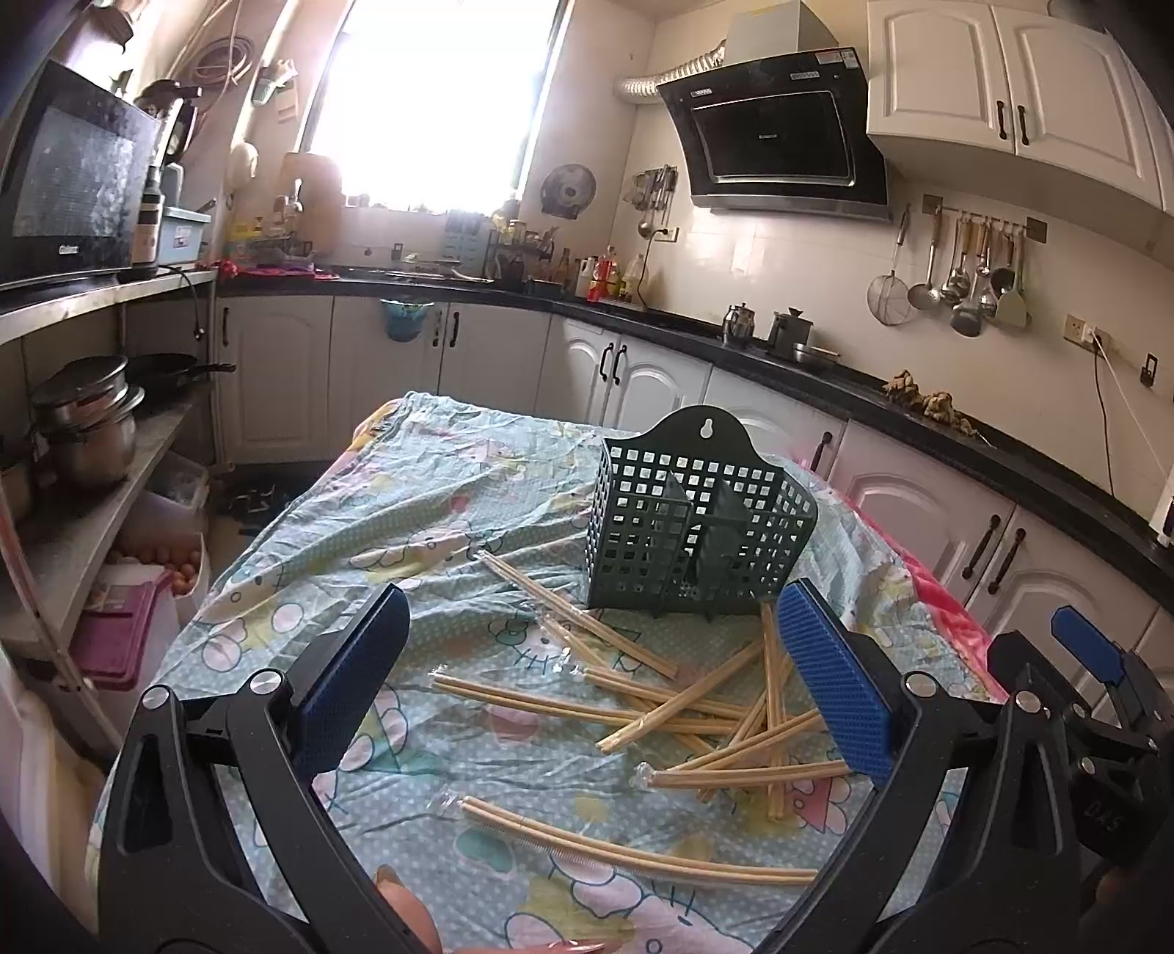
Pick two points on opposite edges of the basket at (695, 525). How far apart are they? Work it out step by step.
True size ≈ 17.4 cm
Edges: (696, 611), (710, 405)
Size in the image = √((710 - 696)² + (611 - 405)²) = 206 px
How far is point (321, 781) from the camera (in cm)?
16.0
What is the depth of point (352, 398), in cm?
138.9
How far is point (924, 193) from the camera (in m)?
0.91
